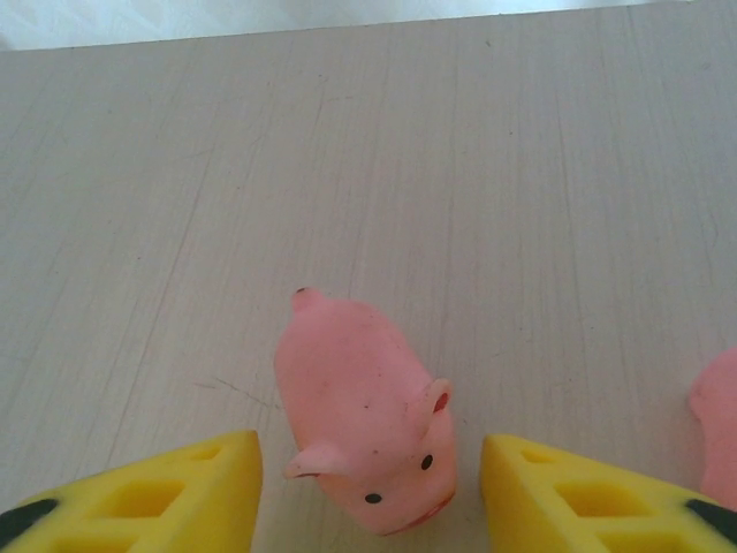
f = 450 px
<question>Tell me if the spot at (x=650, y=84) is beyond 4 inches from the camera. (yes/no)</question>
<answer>yes</answer>
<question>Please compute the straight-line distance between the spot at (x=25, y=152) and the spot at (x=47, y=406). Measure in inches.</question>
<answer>4.1 inches</answer>
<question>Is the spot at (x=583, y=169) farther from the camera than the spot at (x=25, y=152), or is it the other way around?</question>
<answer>the spot at (x=25, y=152)</answer>
